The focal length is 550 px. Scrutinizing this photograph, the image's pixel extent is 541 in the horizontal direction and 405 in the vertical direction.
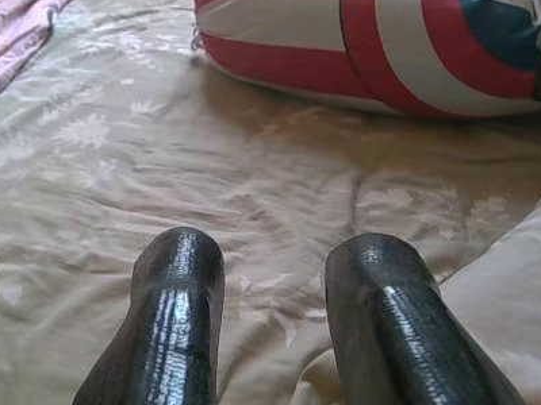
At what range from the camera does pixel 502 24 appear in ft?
2.353

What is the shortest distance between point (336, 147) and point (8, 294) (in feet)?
1.531

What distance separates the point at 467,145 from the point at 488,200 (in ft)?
0.375

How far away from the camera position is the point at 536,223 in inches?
20.78

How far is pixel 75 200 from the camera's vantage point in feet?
2.090

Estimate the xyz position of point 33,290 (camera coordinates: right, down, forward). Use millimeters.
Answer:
(-234, 87, 516)

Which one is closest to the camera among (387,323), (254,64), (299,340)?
(387,323)

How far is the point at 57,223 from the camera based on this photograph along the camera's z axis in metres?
0.600

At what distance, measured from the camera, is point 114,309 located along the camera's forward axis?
50.7 centimetres

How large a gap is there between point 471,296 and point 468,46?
414 mm

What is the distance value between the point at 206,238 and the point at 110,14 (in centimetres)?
113.4

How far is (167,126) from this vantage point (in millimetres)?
790

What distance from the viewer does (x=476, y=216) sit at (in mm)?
679

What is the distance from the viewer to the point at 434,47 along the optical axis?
73.3 cm

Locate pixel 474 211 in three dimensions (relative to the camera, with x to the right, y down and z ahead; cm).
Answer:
(24.9, 1.2, 68.8)

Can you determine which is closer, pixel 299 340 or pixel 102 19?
pixel 299 340

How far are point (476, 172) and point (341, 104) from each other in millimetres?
221

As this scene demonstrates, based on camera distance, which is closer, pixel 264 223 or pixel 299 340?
pixel 299 340

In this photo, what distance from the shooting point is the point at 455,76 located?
745mm

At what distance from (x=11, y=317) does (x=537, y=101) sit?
2.325 feet

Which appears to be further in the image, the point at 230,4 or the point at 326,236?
the point at 230,4

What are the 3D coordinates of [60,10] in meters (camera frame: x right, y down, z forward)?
(-0.422, -0.385, 1.079)

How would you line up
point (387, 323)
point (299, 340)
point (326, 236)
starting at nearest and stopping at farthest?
point (387, 323), point (299, 340), point (326, 236)
